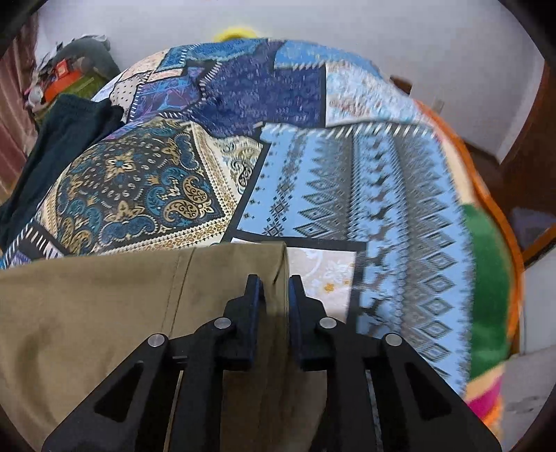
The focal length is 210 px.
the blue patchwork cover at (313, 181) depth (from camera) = 7 inches
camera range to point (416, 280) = 4 inches
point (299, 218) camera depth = 6 inches
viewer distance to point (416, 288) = 4 inches
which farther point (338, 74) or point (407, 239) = point (338, 74)
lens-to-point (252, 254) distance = 4 inches
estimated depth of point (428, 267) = 4 inches
